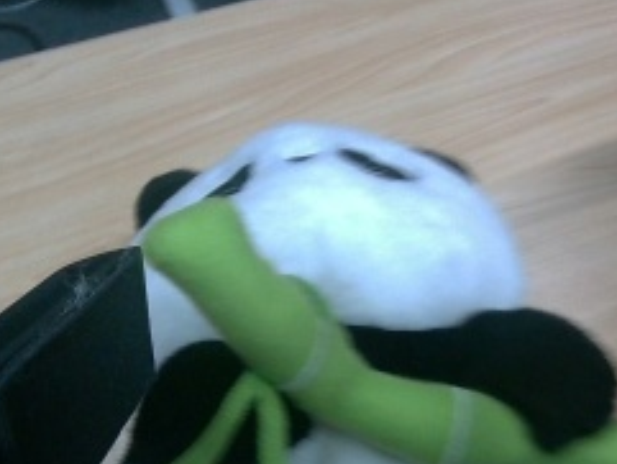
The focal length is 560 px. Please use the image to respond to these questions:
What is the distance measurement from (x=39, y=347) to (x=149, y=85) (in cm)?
33.1

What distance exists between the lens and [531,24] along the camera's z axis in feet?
1.271

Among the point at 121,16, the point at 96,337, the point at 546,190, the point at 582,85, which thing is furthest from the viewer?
the point at 121,16

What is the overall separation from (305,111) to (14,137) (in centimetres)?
17.7

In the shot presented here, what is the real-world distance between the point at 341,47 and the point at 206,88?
9.7 centimetres

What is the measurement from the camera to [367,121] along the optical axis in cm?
33.5

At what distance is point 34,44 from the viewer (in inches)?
60.34

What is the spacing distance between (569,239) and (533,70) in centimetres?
13.8

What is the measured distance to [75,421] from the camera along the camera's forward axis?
7.4cm

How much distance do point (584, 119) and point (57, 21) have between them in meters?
1.614

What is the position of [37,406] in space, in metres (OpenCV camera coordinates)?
(-0.032, 0.021, 0.066)

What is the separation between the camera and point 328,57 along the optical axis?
0.378 metres

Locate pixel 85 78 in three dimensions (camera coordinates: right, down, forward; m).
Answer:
(-0.146, -0.101, 0.381)

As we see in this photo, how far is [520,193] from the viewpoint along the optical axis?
292 mm

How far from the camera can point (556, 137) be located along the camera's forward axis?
316 millimetres

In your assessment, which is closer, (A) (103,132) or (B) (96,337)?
(B) (96,337)

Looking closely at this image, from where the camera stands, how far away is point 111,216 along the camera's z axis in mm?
303

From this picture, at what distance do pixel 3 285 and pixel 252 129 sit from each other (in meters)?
0.156

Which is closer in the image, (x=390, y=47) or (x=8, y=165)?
(x=8, y=165)

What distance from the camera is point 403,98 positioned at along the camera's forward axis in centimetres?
34.7

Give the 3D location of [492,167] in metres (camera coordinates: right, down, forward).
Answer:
(0.103, -0.036, 0.304)

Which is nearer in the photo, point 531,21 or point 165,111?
point 165,111

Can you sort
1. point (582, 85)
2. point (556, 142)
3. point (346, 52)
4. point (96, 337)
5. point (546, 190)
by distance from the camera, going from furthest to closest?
1. point (346, 52)
2. point (582, 85)
3. point (556, 142)
4. point (546, 190)
5. point (96, 337)
